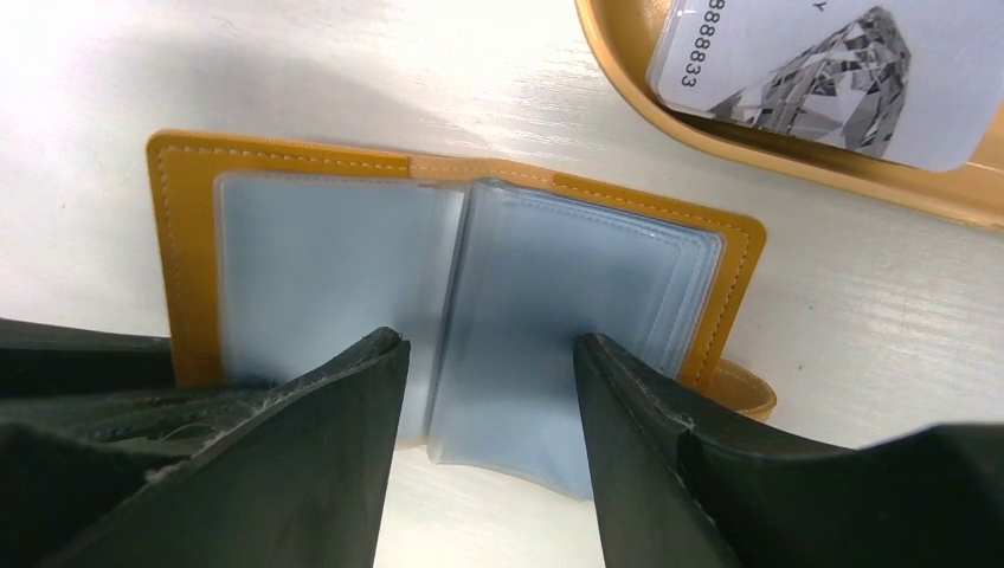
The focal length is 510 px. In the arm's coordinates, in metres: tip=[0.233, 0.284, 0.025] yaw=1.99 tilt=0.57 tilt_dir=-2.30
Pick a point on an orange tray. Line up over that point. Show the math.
Orange tray: at (960, 194)
Spot straight below the gripper: (489, 343)
Error right in the picture ≈ 0.107 m
Error up in the picture ≈ 0.049 m
Picture right, in the arm's axes = (cos(yaw), sin(yaw)) = (cos(1.99), sin(1.99)) = (-0.407, 0.913)
Picture up, in the arm's axes = (-sin(yaw), cos(yaw)) = (-0.913, -0.407)
Move = error right × picture right + error up × picture up = 0.107 × (-0.407, 0.913) + 0.049 × (-0.913, -0.407) = (-0.088, 0.078) m
Target = tip + move = (0.233, 0.284) + (-0.088, 0.078) = (0.145, 0.362) m
Length of the move = √((-0.088)² + 0.078²) = 0.118 m
Lined up already (within 0.02 m)? 0.118 ≥ 0.02, so no
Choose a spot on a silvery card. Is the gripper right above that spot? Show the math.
Silvery card: at (869, 77)
Spot straight below the gripper: (489, 343)
Error right in the picture ≈ 0.075 m
Error up in the picture ≈ 0.073 m
Picture right, in the arm's axes = (cos(yaw), sin(yaw)) = (cos(1.99), sin(1.99)) = (-0.407, 0.913)
Picture up, in the arm's axes = (-sin(yaw), cos(yaw)) = (-0.913, -0.407)
Move = error right × picture right + error up × picture up = 0.075 × (-0.407, 0.913) + 0.073 × (-0.913, -0.407) = (-0.097, 0.039) m
Target = tip + move = (0.233, 0.284) + (-0.097, 0.039) = (0.136, 0.323) m
Length of the move = √((-0.097)² + 0.039²) = 0.105 m
Lined up (within 0.02 m)? 0.105 ≥ 0.02, so no
